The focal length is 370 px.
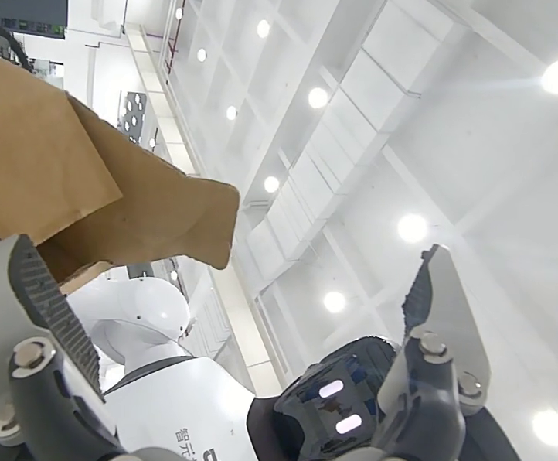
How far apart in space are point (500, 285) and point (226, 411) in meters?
4.116

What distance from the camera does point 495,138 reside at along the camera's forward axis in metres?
3.722

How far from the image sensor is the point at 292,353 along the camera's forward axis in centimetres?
588.2

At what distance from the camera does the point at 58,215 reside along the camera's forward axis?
0.352 feet

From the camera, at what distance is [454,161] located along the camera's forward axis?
13.369 feet

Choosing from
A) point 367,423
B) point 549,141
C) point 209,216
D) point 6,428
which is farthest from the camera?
point 549,141

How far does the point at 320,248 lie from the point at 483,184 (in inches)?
94.20

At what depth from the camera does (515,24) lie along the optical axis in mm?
3262

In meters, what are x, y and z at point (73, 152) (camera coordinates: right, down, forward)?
(-0.063, -0.024, 0.110)

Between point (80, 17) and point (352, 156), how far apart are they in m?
5.741

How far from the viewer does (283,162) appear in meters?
5.886

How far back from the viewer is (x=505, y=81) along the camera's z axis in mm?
3553

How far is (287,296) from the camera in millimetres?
6082

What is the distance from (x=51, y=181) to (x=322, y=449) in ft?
1.768

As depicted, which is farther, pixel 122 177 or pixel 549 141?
pixel 549 141

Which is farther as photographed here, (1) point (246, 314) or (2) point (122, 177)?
(1) point (246, 314)

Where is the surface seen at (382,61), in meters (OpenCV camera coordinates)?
(1.078, -1.764, 3.933)

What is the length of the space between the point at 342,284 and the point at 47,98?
5.387 m

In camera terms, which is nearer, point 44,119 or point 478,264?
point 44,119

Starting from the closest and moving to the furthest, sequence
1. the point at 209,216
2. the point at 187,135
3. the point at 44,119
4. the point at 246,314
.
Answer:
the point at 44,119 → the point at 209,216 → the point at 246,314 → the point at 187,135

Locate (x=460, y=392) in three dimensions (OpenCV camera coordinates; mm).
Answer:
(40, 36, 81)

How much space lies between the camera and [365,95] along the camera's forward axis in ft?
13.607

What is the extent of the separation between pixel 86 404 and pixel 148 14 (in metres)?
8.472
